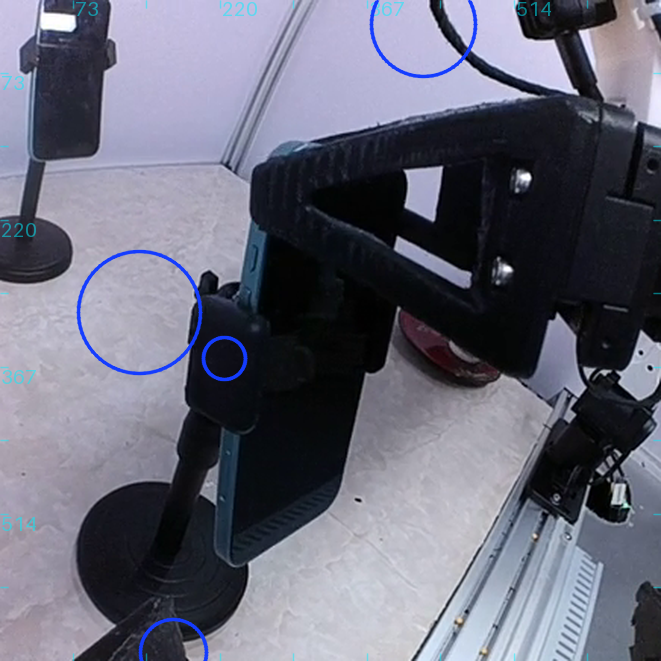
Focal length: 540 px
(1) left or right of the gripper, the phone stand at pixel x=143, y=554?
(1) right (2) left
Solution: 2
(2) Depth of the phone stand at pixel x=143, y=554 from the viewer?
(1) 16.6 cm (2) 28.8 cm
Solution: 2
